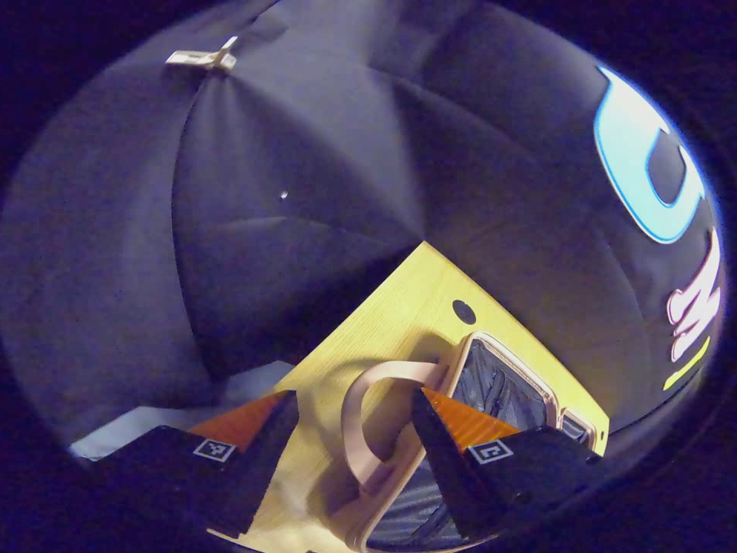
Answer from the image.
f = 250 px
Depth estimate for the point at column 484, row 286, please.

That's 46.5 cm.

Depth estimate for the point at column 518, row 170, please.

That's 28.3 cm.

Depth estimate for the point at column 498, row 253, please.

That's 39.8 cm.

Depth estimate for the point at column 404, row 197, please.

That's 40.8 cm.

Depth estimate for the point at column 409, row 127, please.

That's 31.5 cm.

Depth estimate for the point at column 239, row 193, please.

That's 29.8 cm.

